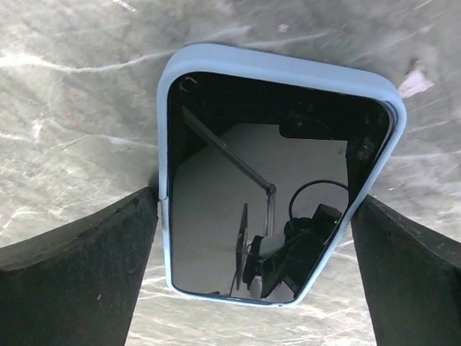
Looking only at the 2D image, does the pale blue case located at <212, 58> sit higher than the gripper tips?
Yes.
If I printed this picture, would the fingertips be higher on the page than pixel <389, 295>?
Yes.
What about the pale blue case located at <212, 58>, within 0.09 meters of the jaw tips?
Yes.
